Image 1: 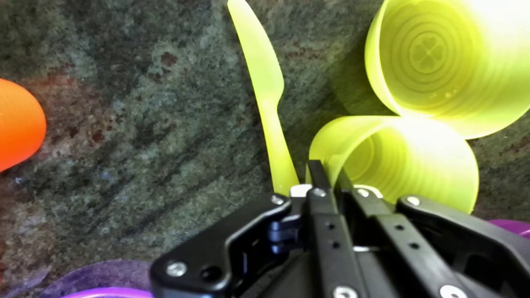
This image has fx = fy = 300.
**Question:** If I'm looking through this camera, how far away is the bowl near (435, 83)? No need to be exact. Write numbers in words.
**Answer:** two hundred thirty-two millimetres

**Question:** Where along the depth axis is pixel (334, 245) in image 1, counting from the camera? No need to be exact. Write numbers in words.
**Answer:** eighty-eight millimetres

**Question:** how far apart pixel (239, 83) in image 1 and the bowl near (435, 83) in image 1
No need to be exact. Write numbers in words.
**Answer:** one hundred forty-nine millimetres

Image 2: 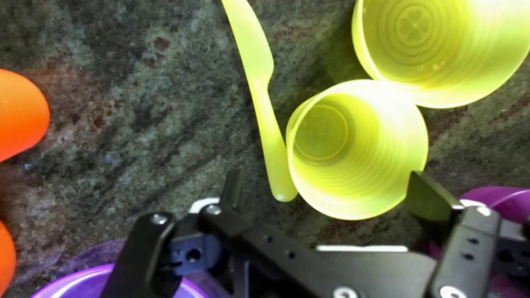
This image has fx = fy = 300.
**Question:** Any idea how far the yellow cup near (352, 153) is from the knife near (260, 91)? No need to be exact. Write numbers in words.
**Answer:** eighty-six millimetres

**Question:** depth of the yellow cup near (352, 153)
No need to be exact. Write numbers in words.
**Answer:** two hundred thirty-three millimetres

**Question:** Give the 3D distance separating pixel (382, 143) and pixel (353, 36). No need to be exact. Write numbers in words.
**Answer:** eighty-one millimetres

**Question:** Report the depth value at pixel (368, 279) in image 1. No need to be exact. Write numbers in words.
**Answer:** eighty-three millimetres

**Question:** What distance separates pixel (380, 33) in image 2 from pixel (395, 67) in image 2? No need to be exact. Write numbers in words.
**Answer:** twenty-nine millimetres

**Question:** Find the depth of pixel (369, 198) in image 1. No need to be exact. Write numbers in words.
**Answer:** one hundred twenty-five millimetres

